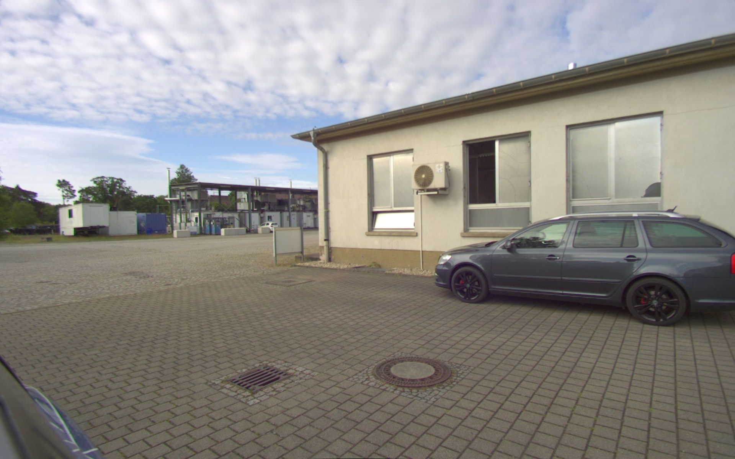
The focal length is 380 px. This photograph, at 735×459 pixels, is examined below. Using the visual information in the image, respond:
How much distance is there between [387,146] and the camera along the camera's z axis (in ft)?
35.9

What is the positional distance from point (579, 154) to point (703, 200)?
2203 millimetres

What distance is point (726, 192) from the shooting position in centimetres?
656

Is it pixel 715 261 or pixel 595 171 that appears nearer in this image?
pixel 715 261

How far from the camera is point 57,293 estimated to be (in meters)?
8.67

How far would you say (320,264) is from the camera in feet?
41.0

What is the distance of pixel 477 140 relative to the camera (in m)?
9.35

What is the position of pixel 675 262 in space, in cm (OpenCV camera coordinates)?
(398, 42, 483)

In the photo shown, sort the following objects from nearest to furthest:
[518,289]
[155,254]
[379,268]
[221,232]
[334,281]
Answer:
[518,289] < [334,281] < [379,268] < [155,254] < [221,232]

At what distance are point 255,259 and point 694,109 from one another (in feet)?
47.7

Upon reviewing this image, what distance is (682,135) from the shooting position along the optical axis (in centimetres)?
687

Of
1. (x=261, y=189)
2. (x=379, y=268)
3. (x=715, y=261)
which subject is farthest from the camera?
(x=261, y=189)

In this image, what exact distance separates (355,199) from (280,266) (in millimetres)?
3611

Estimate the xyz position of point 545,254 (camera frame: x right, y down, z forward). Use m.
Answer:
(2.78, 0.40, 5.78)

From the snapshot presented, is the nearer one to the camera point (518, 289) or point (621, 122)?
point (518, 289)

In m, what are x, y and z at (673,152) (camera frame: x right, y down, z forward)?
(5.70, -1.34, 6.97)

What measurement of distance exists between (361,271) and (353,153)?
3.56 meters

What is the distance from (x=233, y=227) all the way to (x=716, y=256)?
190 ft

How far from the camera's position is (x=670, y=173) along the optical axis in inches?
276

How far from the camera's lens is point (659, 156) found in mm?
7230

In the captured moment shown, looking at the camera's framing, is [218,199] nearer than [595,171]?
No

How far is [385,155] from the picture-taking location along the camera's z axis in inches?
438

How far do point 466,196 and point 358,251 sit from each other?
3747mm
